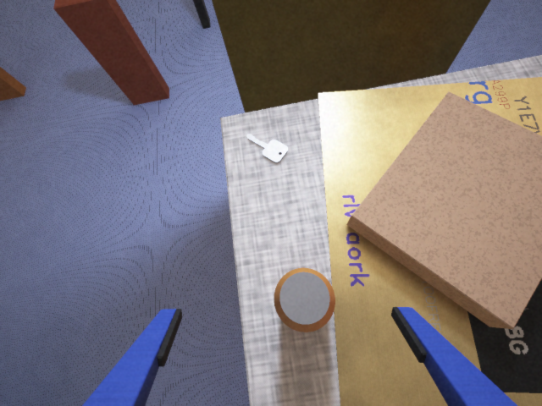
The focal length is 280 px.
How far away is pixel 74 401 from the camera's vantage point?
1.02 metres

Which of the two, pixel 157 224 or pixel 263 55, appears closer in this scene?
pixel 263 55

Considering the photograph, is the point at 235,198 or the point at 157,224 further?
the point at 157,224

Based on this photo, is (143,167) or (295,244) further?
(143,167)

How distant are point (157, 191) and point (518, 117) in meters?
1.28

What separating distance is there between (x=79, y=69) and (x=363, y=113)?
1.94 m

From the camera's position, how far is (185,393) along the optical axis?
39.15 inches

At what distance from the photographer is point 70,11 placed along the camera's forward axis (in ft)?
3.37

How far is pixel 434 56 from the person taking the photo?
0.76 meters

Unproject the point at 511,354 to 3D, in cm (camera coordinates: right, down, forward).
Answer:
(19.4, 12.3, 22.4)

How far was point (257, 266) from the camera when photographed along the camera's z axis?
0.27 metres

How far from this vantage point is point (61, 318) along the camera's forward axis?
1.14 meters

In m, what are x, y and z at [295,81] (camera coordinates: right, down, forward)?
(0.070, -0.338, 0.773)

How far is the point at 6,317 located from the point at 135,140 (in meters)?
0.94

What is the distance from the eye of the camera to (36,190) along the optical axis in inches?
53.92

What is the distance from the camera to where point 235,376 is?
997mm

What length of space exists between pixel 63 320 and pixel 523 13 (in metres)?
2.62
